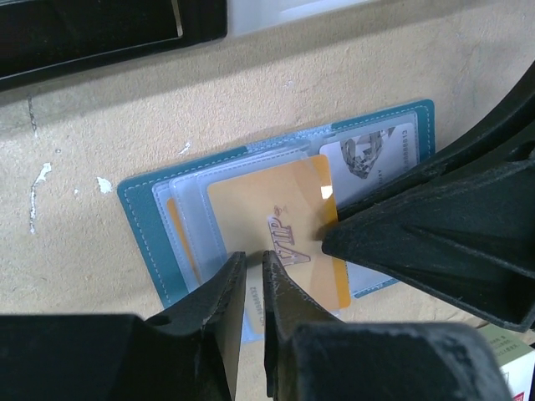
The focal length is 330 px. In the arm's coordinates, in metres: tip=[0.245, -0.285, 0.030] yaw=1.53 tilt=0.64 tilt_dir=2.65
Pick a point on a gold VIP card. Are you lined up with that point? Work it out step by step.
Gold VIP card: pixel (279, 208)
Where the gripper would land if lowered vertically: (250, 253)
Error right in the picture ≈ 0.013 m
Error up in the picture ≈ 0.022 m
Picture right, in the arm's axes = (cos(yaw), sin(yaw)) = (cos(1.53), sin(1.53)) = (0.041, 0.999)
Picture up, in the arm's axes = (-sin(yaw), cos(yaw)) = (-0.999, 0.041)
Move = error right * picture right + error up * picture up = 0.013 * (0.041, 0.999) + 0.022 * (-0.999, 0.041) = (-0.021, 0.014) m
Target = tip + move = (0.245, -0.285) + (-0.021, 0.014) = (0.224, -0.271) m
Distance to move = sqrt((-0.021)^2 + 0.014^2) = 0.025 m
Lined up (within 0.02 m)? 0.025 >= 0.02, so no
